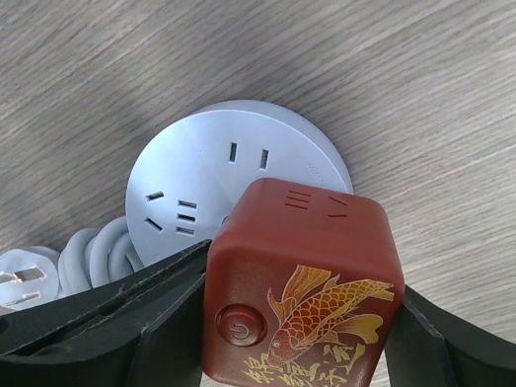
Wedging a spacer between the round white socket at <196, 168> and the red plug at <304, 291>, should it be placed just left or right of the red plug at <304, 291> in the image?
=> left
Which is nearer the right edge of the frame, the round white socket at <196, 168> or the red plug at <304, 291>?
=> the red plug
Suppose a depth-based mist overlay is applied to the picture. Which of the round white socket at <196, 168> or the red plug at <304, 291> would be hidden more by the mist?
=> the round white socket
